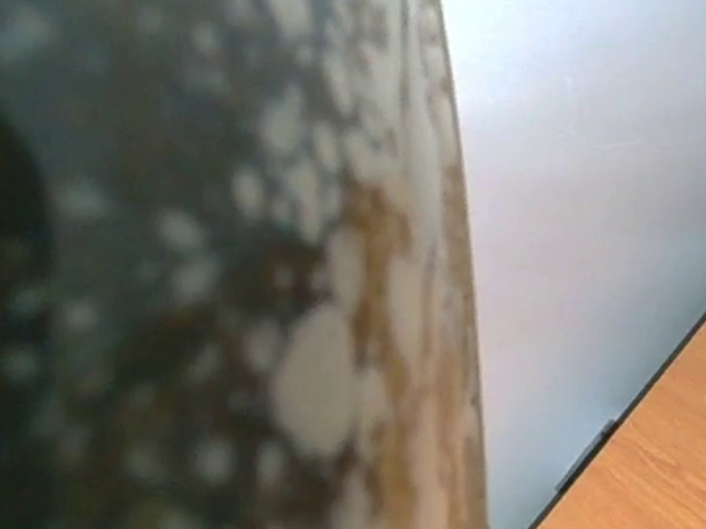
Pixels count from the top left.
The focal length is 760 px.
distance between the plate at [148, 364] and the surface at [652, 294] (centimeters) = 71.5
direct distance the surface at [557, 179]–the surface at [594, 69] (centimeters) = 9.8
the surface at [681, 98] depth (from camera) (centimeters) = 67.6
